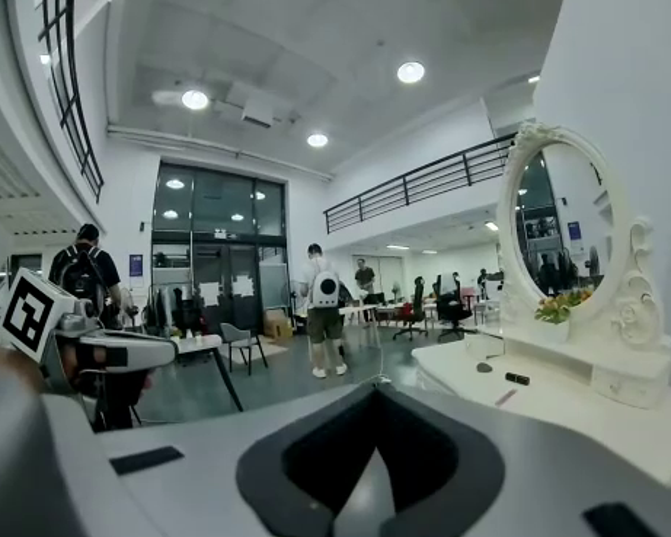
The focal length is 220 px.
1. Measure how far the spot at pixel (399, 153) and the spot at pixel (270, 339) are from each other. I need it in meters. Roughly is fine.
5.37 meters.
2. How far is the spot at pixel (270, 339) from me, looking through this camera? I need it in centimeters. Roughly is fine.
495 centimeters.
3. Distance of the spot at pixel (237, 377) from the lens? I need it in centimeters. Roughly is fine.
278 centimeters.
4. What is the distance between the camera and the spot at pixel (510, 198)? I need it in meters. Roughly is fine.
0.71 meters.
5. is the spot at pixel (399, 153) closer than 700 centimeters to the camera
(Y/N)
Y.
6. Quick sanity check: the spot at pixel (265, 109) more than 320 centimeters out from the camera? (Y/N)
Y.
